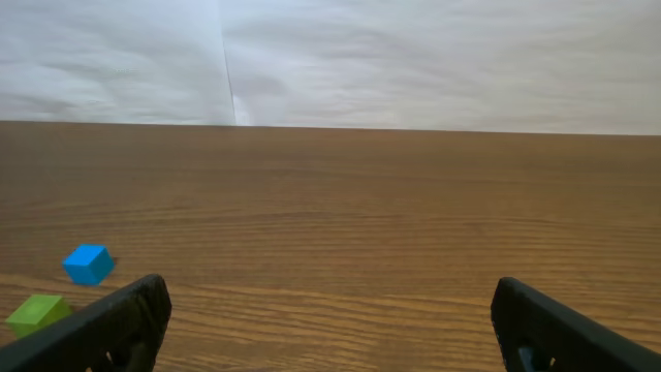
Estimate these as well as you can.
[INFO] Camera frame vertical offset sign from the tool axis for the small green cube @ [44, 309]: Down.
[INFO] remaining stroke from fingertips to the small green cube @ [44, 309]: 4.4 inches.
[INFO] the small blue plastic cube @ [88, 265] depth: 12.2 inches.
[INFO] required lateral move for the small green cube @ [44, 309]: Left.
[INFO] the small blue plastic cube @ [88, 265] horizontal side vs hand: Left.
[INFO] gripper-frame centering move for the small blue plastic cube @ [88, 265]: 8.9 inches left; 5.3 inches down.
